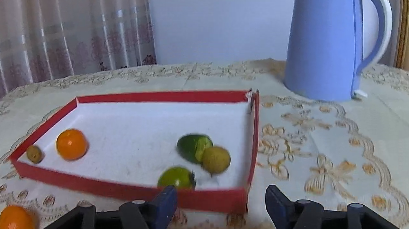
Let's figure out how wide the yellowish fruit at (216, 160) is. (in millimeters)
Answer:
29 millimetres
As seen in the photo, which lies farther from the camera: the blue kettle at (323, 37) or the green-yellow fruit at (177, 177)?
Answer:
The blue kettle
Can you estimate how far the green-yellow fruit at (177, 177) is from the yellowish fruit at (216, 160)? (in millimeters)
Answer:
46 millimetres
